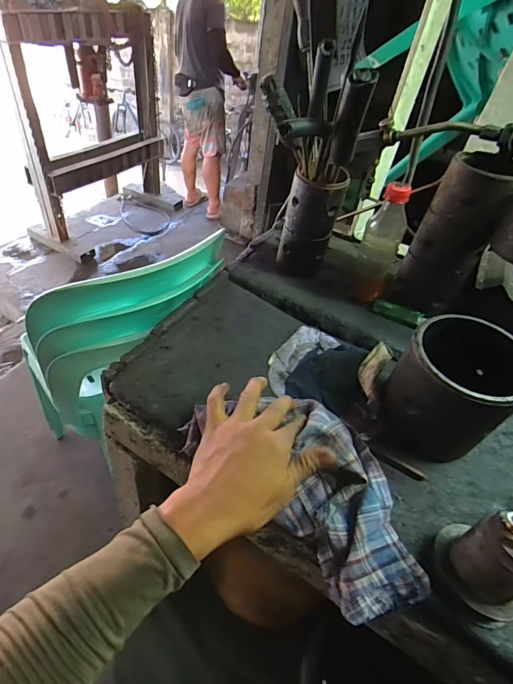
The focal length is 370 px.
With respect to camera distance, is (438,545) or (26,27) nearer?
(438,545)

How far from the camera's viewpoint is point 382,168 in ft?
2.123

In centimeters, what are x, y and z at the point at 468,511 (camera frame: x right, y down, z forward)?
(21.8, 17.5, 42.0)

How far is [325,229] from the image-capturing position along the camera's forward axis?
582 mm

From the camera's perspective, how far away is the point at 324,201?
538 mm

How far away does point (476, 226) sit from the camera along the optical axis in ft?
1.624

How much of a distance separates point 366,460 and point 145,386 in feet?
0.888

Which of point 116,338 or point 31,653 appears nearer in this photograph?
point 31,653

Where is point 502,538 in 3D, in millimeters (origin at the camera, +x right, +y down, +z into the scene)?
(184, 147, 308)

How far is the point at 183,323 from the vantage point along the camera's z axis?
542 millimetres

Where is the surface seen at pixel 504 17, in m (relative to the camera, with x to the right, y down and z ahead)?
(0.735, -0.973, 1.100)

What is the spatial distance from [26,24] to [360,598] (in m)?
2.616

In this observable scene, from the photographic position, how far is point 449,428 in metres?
0.420

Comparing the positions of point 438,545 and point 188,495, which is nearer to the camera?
point 188,495

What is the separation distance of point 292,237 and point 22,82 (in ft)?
7.404

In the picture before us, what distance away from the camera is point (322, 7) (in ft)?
1.137

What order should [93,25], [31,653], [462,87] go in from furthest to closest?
[93,25] > [462,87] > [31,653]

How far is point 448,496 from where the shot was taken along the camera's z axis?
431 millimetres

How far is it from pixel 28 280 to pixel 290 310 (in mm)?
2377

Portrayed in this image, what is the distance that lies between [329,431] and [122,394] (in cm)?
24.9

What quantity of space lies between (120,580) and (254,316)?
38.5 centimetres

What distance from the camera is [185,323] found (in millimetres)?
541

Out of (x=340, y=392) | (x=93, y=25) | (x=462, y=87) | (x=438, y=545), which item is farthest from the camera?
(x=93, y=25)
